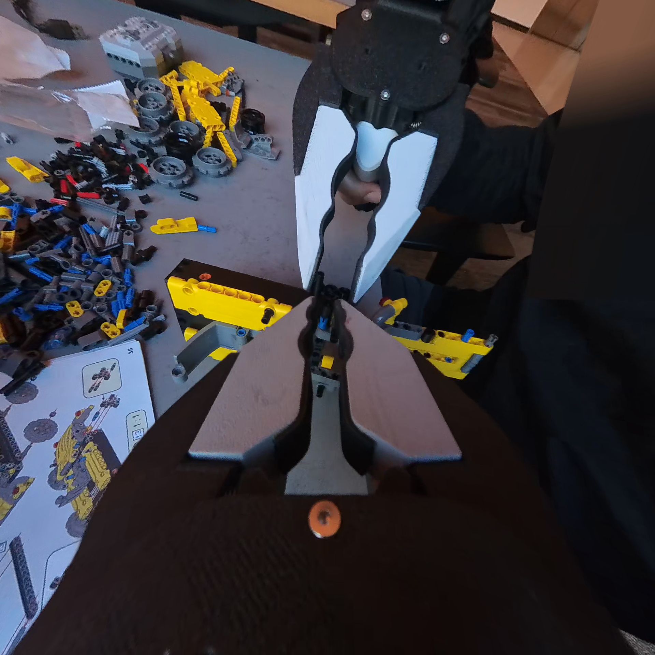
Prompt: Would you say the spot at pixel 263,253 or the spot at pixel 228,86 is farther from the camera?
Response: spot at pixel 228,86

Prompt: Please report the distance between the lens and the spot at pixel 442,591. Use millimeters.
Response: 42

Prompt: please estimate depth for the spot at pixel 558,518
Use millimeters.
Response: 198

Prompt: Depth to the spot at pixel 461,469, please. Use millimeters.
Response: 62

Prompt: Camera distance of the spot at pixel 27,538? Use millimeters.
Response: 139

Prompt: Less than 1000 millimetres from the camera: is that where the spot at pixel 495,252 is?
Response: Yes

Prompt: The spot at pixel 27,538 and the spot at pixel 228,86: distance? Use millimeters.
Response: 513

